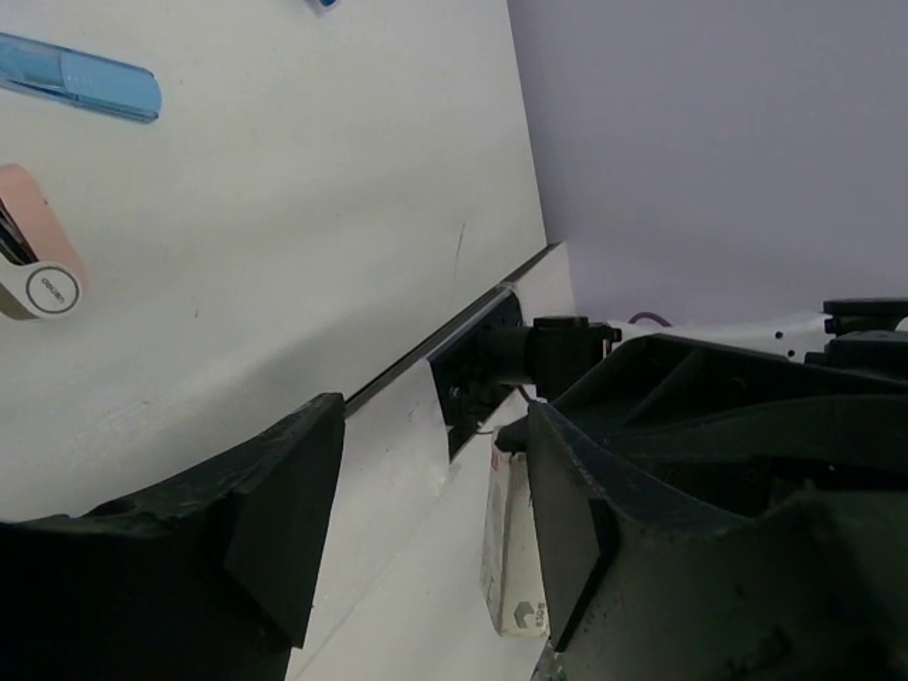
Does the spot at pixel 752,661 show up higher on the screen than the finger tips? no
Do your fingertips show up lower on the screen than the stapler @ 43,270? yes
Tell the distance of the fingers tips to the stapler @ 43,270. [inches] 8.0 in
